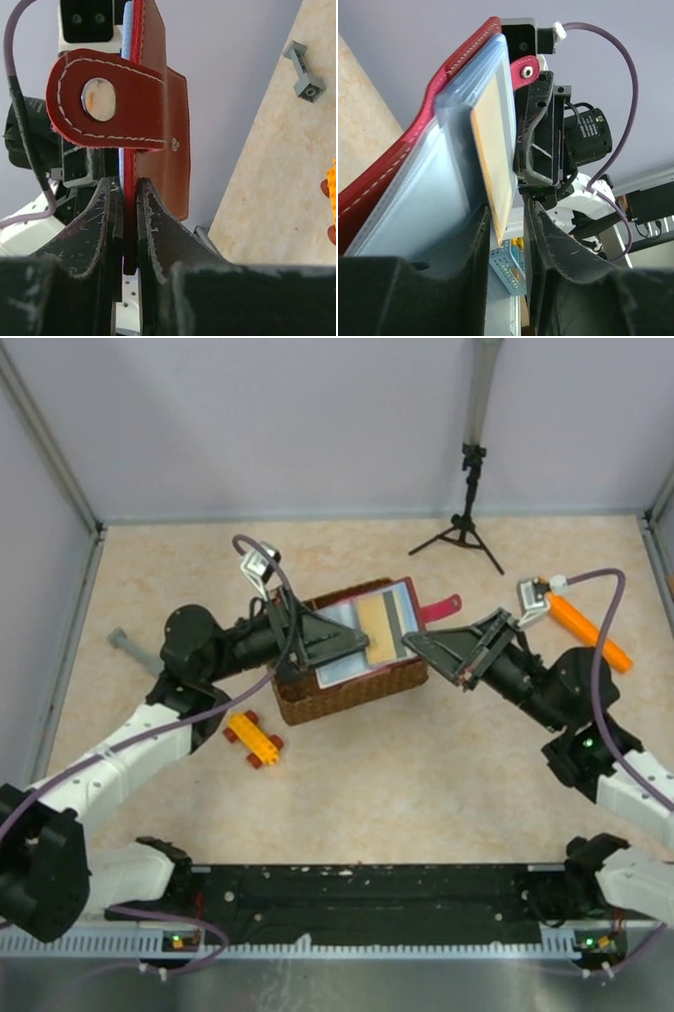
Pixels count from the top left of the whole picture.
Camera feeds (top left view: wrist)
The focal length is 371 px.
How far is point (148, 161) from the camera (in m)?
0.137
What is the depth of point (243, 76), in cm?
81.3
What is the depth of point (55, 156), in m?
0.345
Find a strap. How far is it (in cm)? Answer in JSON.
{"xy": [98, 101], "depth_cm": 10.8}
